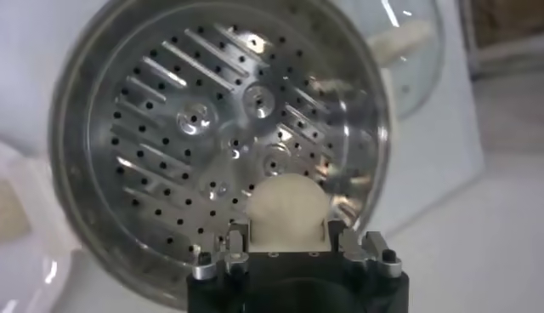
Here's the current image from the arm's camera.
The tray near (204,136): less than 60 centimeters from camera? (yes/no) Yes.
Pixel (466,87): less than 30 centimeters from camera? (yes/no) No.
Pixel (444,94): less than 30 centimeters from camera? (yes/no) No.
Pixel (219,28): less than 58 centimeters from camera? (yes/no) Yes.
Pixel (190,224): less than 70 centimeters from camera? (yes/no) Yes.
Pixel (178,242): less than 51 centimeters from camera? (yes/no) Yes.
